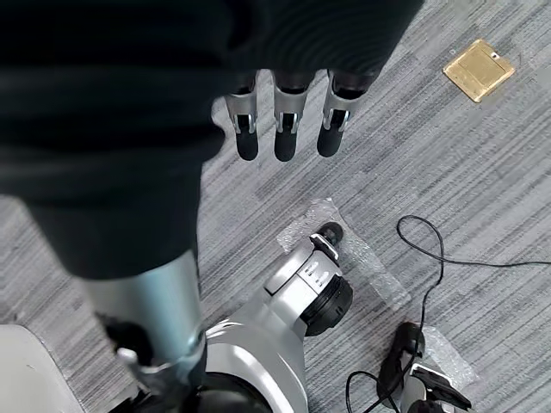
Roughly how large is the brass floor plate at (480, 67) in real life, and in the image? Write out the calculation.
Actual size ≈ 11.6 cm
Edges: (459, 86), (497, 54)
Size in the image = √((497 − 459)² + (86 − 54)²) = 50 px
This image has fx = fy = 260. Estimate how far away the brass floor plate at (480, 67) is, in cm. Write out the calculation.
Distance from the camera = focal length × actual size ÷ size in the image = 260 × 11.6 ÷ 50 = 60.3 cm
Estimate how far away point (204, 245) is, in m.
0.74
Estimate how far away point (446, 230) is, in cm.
61.6
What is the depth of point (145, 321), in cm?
12.4
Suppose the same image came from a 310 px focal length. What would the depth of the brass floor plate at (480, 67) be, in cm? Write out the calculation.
Distance from the camera = focal length × actual size ÷ size in the image = 310 × 11.6 ÷ 50 = 71.9 cm
